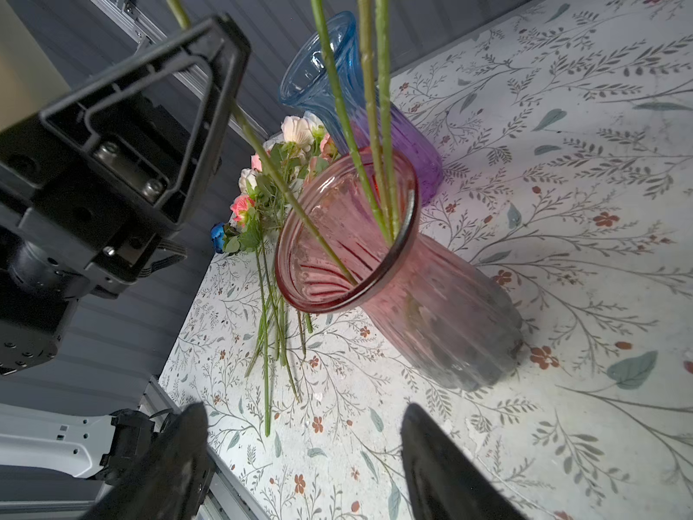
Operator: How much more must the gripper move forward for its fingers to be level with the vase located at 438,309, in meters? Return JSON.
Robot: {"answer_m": 0.092}
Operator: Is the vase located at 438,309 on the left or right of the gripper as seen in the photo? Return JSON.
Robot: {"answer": "right"}
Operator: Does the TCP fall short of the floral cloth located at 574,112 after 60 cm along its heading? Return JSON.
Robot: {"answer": false}
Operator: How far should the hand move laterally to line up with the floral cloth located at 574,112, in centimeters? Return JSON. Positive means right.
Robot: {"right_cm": 29.3}
